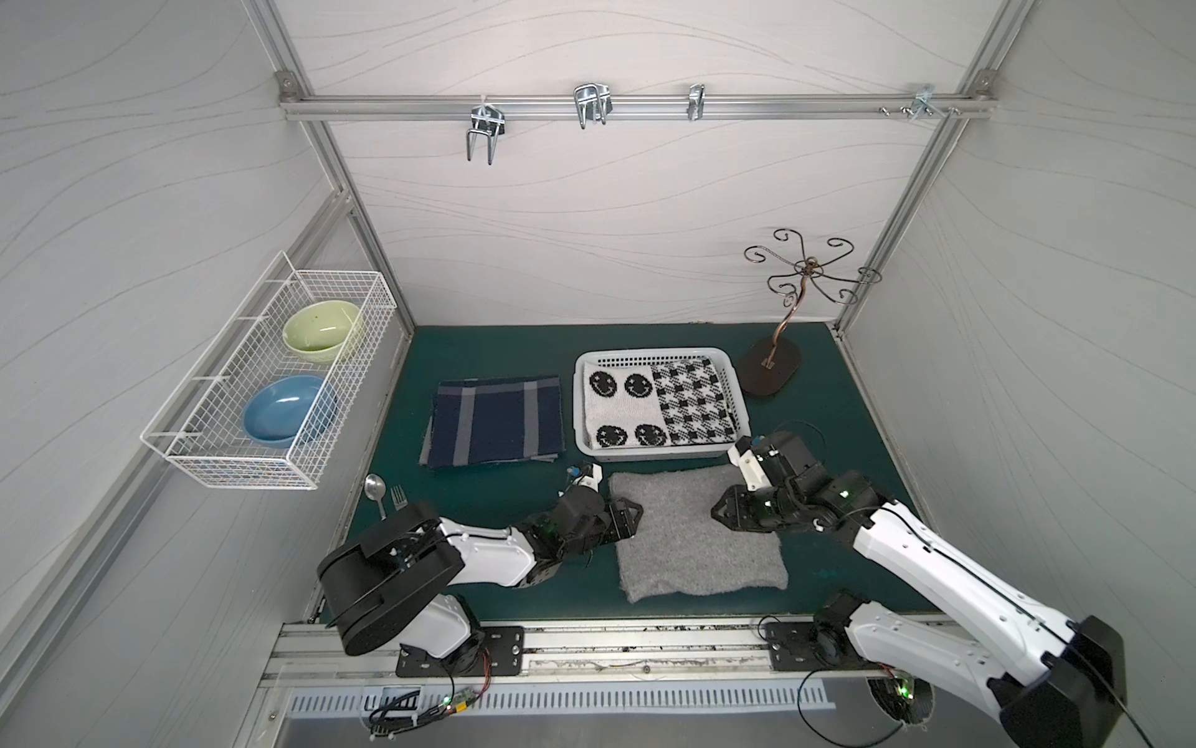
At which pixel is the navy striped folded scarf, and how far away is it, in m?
(471, 421), 1.013 m
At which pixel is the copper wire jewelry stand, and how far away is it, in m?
(768, 366), 1.124 m
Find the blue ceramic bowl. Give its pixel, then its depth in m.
(283, 411), 0.669 m
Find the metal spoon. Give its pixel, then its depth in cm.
(375, 485), 91.9 cm
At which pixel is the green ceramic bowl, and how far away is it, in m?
(317, 331), 0.746 m
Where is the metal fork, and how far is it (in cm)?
(398, 498), 91.9 cm
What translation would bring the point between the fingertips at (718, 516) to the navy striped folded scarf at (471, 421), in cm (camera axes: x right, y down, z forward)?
-49.3, -13.5, 23.3
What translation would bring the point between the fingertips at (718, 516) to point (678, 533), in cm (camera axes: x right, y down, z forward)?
-5.9, 5.2, 6.0
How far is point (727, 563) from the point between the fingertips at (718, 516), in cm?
10.0
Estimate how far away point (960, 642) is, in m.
0.53
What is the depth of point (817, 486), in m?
0.60
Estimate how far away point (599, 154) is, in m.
0.92
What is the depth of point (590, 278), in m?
1.15
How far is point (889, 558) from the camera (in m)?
0.51
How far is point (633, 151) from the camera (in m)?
0.91
